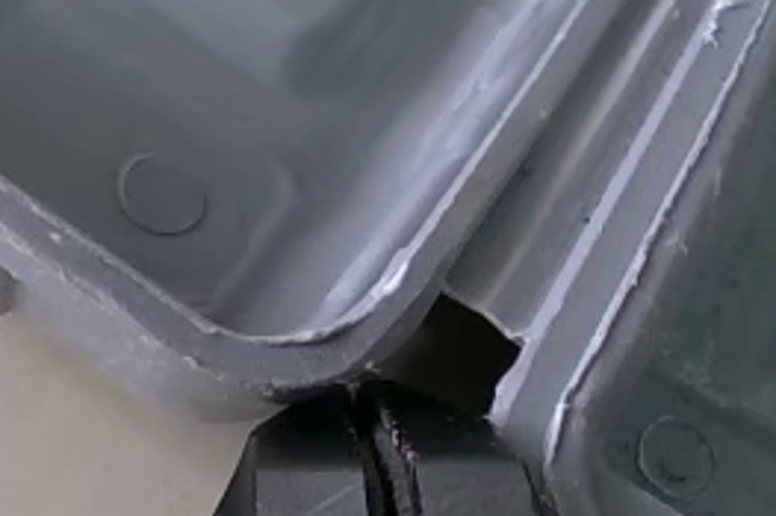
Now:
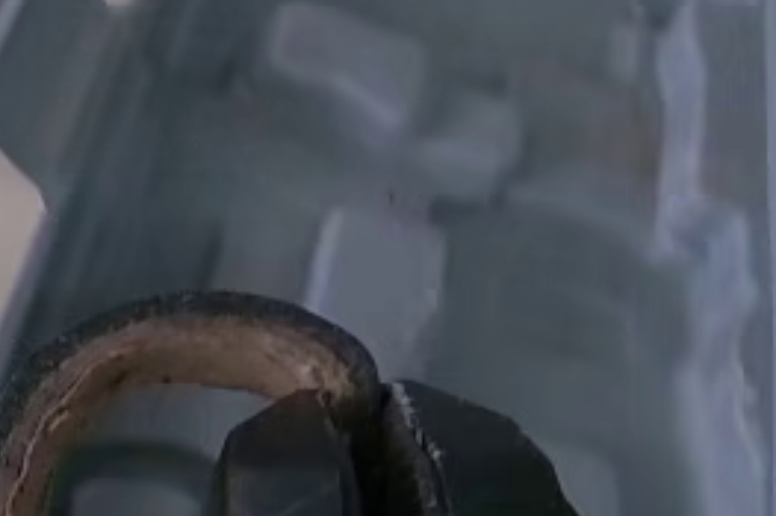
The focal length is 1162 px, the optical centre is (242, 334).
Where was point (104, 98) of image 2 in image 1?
out of view
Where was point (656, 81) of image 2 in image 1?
out of view
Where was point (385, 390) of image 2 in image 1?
on the gripper
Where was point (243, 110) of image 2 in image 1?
out of view
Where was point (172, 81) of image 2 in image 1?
out of view
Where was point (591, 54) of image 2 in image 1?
out of view
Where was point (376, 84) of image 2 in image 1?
out of view
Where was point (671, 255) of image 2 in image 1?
out of view
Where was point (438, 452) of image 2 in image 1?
on the gripper
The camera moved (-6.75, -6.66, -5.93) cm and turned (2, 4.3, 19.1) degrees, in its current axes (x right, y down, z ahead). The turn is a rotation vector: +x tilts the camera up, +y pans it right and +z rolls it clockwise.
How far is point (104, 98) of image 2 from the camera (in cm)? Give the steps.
In image 1: out of view, so can't triangulate
Estimated depth ≈ 18.9 cm
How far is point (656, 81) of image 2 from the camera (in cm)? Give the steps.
In image 1: out of view, so can't triangulate
Estimated depth ≈ 23.0 cm
